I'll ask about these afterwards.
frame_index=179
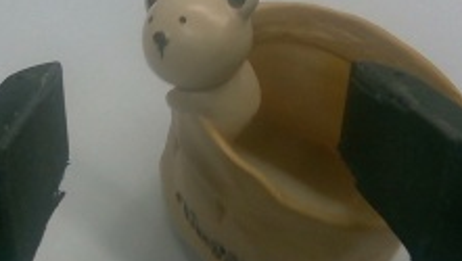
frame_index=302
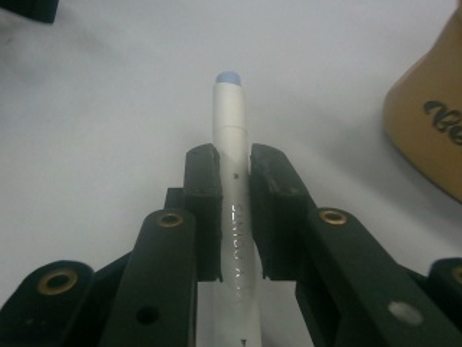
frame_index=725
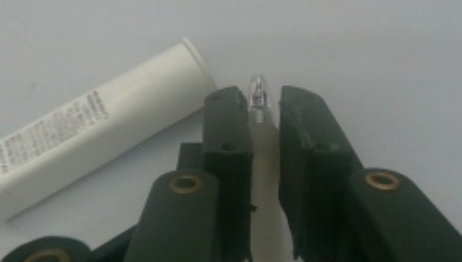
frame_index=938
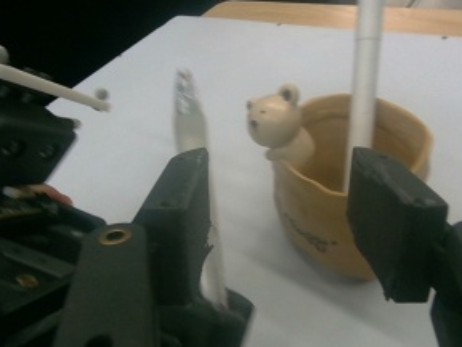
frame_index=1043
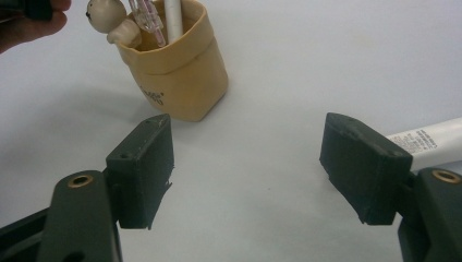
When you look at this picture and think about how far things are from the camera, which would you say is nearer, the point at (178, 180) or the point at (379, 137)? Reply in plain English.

Of the point at (178, 180) and the point at (379, 137), the lower depth value goes to the point at (379, 137).

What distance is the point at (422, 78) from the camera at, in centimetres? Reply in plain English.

The distance from the camera to the point at (422, 78) is 18.5 centimetres.

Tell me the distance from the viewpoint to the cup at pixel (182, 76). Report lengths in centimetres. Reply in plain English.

From the viewpoint of this photo, the cup at pixel (182, 76) is 17.2 centimetres away.

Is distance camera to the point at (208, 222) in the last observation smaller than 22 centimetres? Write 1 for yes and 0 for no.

1

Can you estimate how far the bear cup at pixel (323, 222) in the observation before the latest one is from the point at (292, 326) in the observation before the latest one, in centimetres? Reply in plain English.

The direct distance between the point at (292, 326) in the observation before the latest one and the bear cup at pixel (323, 222) in the observation before the latest one works out to 6.5 centimetres.

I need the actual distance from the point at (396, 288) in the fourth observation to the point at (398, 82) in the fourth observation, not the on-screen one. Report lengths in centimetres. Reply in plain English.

The point at (396, 288) in the fourth observation and the point at (398, 82) in the fourth observation are 27.6 centimetres apart.

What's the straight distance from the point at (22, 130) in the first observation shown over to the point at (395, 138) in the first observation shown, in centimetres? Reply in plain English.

The straight-line distance between the point at (22, 130) in the first observation shown and the point at (395, 138) in the first observation shown is 6.8 centimetres.

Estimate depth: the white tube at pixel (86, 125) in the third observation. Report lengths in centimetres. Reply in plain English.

The camera is separated from the white tube at pixel (86, 125) in the third observation by 13.2 centimetres.

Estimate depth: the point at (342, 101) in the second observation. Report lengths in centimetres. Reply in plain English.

Relative to the camera, the point at (342, 101) in the second observation sits at a depth of 17.0 centimetres.

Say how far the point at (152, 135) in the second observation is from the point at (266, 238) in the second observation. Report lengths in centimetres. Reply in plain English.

Taking depth into account, the point at (152, 135) in the second observation and the point at (266, 238) in the second observation are 10.2 centimetres apart.

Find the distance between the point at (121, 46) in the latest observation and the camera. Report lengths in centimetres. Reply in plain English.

In camera coordinates, the point at (121, 46) in the latest observation has a depth of 16.4 centimetres.

